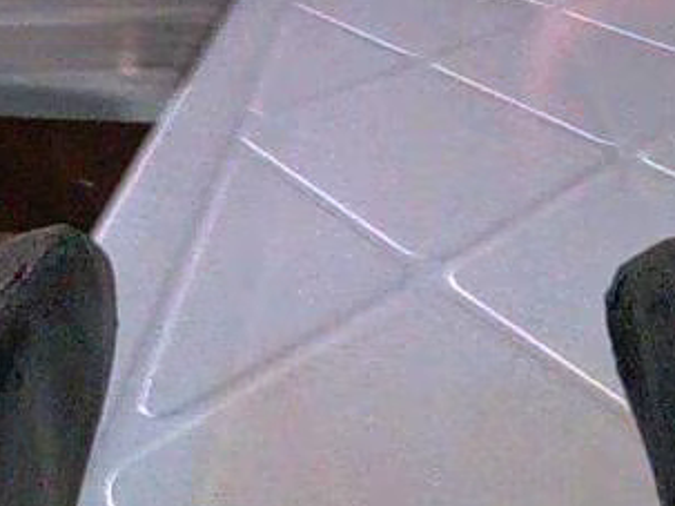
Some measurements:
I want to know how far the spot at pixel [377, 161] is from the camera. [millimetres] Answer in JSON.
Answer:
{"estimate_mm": 305}
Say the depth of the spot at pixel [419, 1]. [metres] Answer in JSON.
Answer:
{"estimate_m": 0.459}
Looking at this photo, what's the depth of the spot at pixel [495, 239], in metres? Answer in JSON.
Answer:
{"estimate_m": 0.266}
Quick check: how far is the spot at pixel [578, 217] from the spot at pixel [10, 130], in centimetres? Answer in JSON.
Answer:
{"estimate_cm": 23.9}
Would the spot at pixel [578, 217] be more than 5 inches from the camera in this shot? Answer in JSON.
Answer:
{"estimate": true}
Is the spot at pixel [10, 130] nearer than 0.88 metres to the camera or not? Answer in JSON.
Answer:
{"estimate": true}
